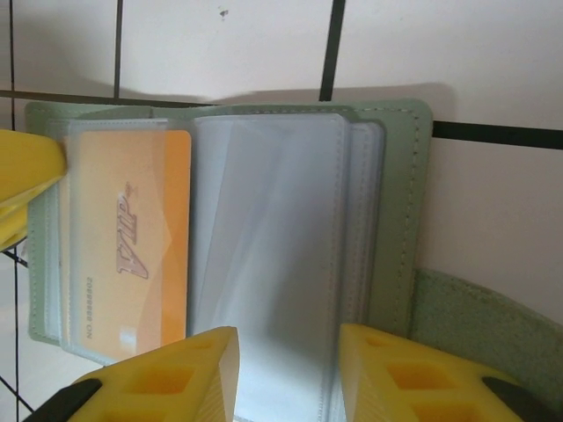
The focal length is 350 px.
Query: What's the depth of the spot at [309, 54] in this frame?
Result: 10.1 centimeters.
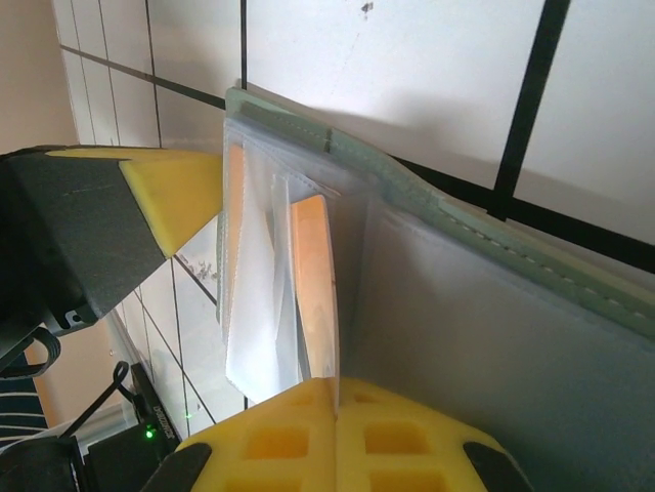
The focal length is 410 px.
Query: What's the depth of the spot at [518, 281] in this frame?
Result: 6.8 centimeters.
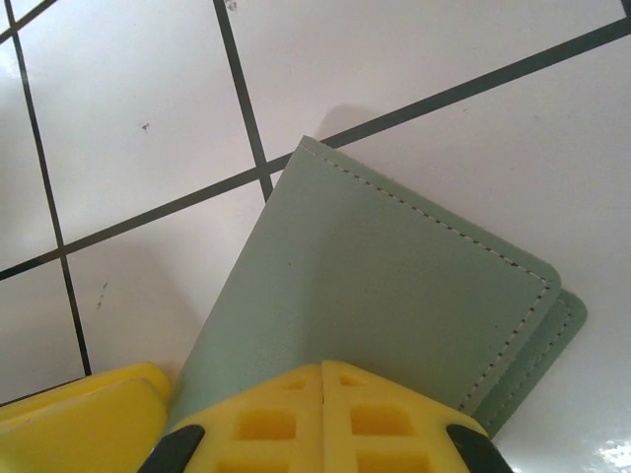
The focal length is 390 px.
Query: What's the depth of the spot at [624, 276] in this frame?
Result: 8.8 centimeters.
